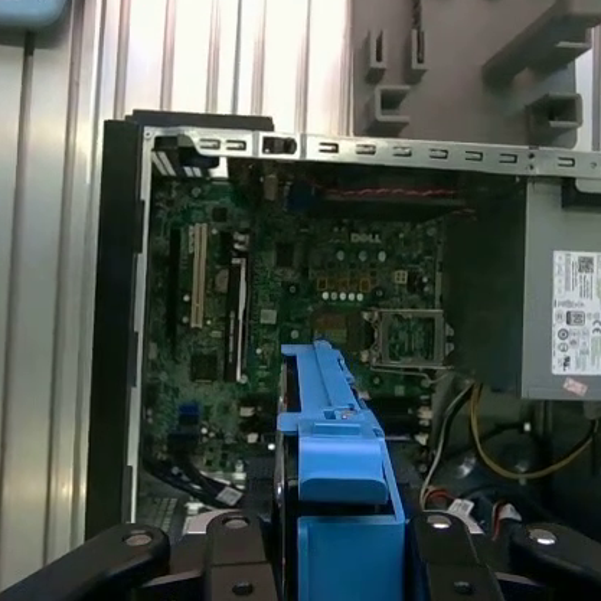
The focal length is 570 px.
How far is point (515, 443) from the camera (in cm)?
50.7
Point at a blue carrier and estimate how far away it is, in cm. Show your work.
Pixel: (336, 466)
Opposite edges: (275, 472), (394, 472)
Apparent size = 394 - 275 = 119 px
Real size ≈ 2.9 cm
Depth = focal length * real size / apparent size = 570 * 2.9 / 119 = 13.9 cm
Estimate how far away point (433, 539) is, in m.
0.11
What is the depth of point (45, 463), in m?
0.48
